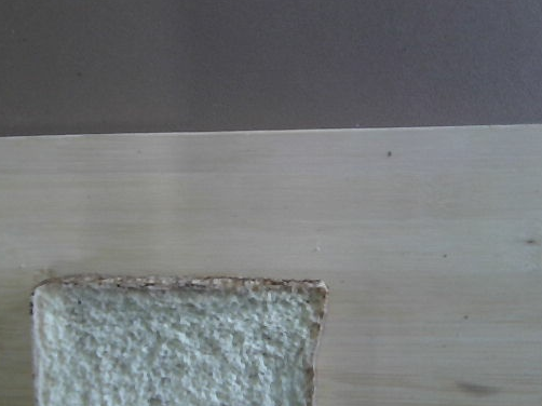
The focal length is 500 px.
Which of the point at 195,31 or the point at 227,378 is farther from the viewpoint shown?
the point at 195,31

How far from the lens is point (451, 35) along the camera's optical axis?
0.21 metres

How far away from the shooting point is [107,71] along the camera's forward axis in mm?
215

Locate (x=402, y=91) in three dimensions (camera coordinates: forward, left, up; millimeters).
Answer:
(209, -54, 46)

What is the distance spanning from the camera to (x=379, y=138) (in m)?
0.20

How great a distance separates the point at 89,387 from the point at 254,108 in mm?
129

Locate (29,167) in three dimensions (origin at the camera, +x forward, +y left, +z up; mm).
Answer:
(202, 100, 15)

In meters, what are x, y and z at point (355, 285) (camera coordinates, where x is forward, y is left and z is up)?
(0.194, -0.033, -0.032)

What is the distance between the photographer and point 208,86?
212 mm

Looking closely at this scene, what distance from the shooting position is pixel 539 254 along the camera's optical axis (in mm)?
192

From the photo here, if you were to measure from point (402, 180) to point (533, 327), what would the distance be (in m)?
0.07

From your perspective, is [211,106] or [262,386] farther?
[211,106]

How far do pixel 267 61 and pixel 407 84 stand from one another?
0.06 m

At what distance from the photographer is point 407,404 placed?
0.19 meters

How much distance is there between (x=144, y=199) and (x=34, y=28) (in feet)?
0.31

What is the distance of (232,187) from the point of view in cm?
19.9

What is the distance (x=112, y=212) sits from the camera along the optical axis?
200 mm

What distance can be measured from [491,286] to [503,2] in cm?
11.5

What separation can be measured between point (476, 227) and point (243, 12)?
12.9 cm

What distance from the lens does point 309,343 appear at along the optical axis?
187mm
